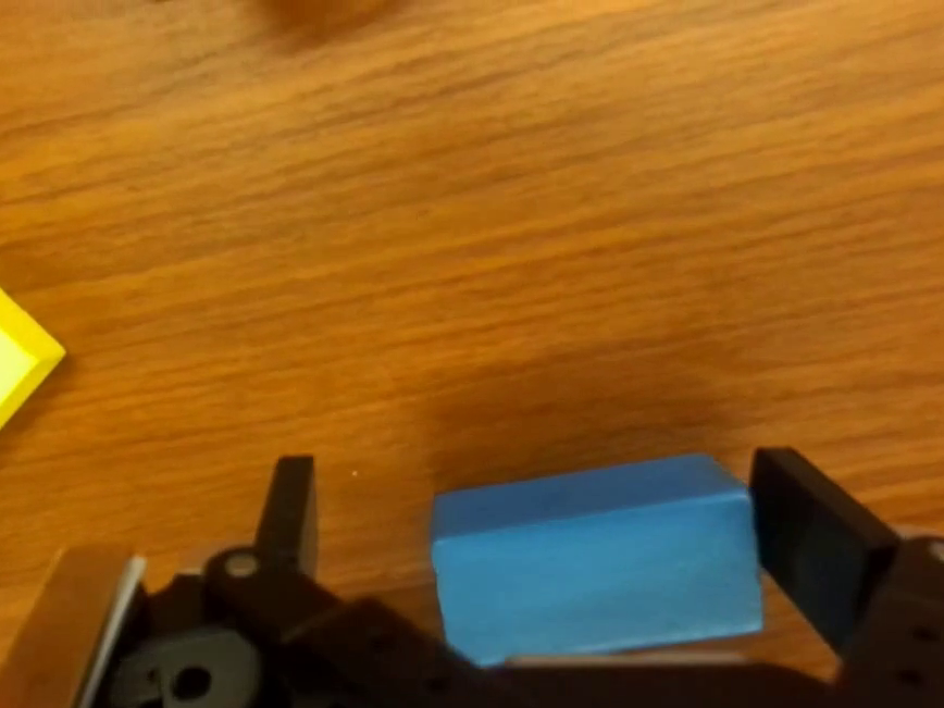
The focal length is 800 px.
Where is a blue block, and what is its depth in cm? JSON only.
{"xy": [596, 561], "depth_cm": 14.8}
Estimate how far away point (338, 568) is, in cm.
19.0
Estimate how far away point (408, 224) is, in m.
0.172
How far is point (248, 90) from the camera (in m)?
0.169
